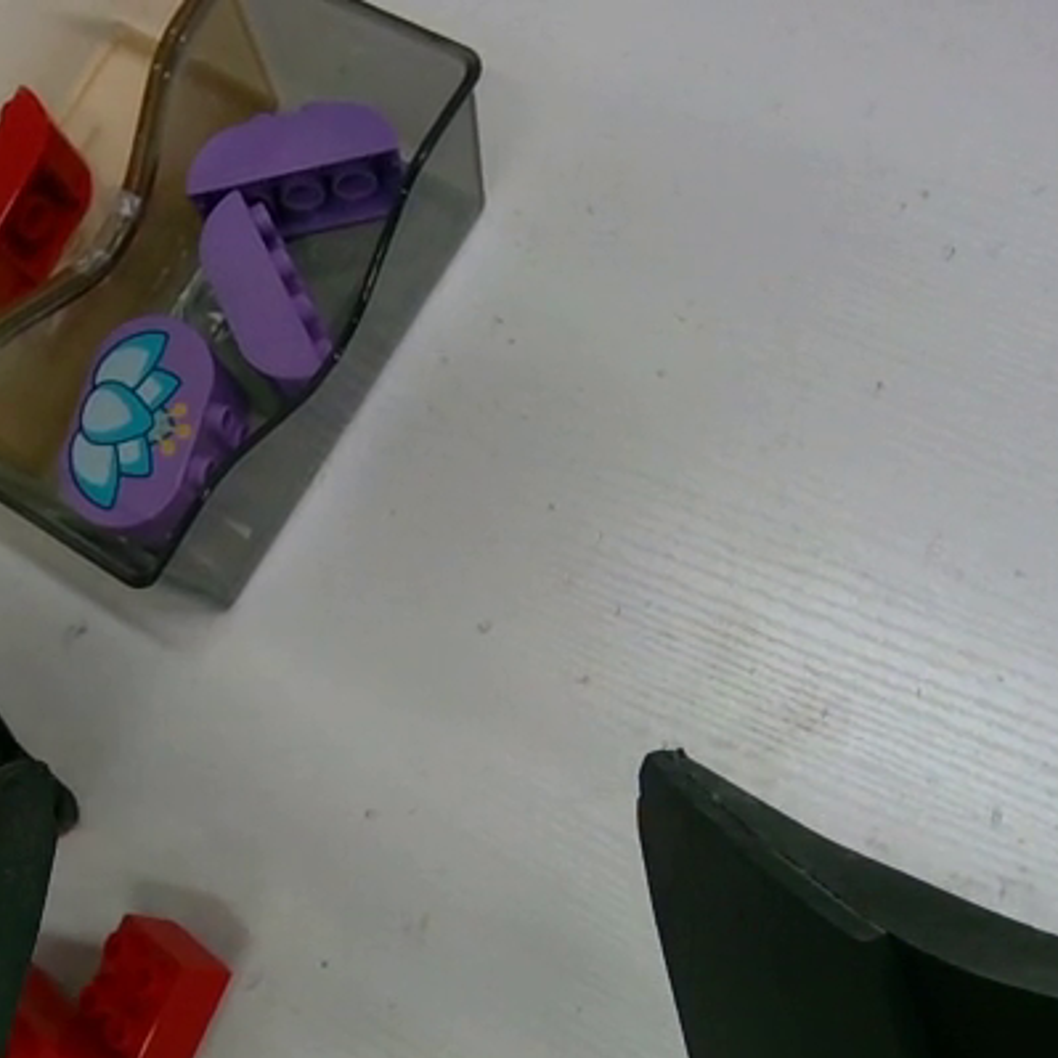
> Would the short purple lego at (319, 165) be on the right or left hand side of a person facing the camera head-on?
Right
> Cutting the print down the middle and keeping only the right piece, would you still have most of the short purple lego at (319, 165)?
No
